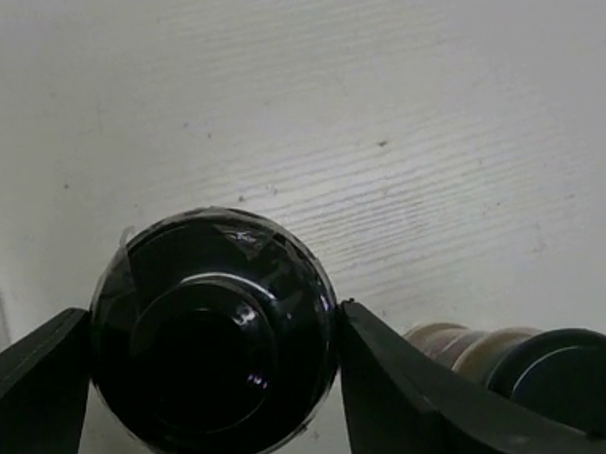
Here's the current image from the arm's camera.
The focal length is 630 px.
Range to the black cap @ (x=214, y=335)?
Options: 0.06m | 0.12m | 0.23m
0.12m
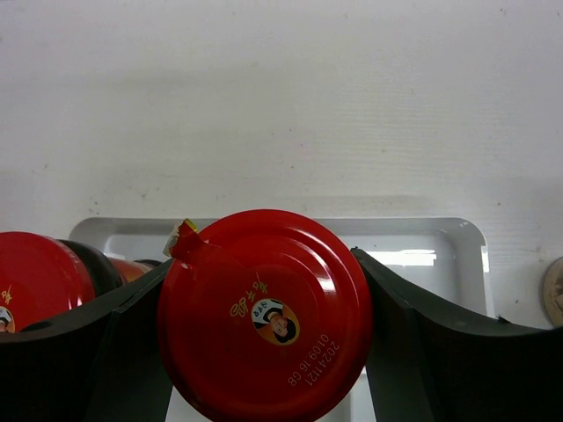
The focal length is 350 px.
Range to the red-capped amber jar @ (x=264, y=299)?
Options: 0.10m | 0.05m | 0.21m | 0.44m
0.10m
